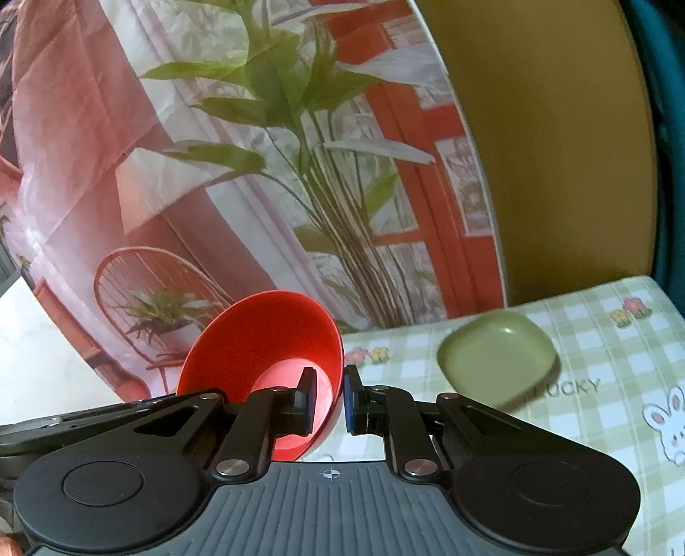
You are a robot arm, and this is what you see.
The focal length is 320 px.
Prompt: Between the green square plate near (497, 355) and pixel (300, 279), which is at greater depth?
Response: pixel (300, 279)

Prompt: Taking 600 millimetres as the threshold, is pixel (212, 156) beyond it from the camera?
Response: no

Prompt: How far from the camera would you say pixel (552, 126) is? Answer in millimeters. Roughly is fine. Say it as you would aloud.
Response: three hundred twenty-five millimetres

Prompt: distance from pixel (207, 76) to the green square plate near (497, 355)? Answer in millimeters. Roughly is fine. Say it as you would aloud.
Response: five hundred sixty-four millimetres

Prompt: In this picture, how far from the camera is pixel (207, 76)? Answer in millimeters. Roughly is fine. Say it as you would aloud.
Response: three hundred fifty-one millimetres

